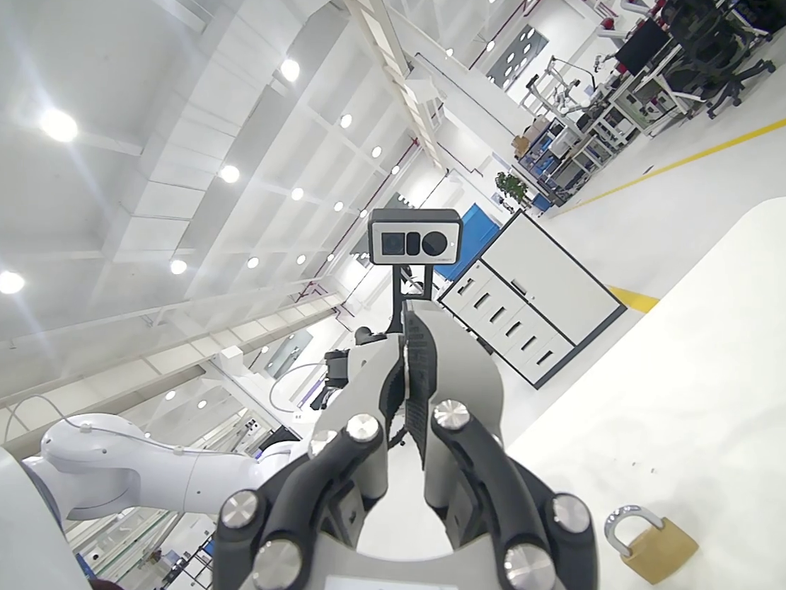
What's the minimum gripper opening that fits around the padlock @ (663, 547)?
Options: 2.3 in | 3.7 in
2.3 in

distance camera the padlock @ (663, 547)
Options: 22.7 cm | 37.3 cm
22.7 cm

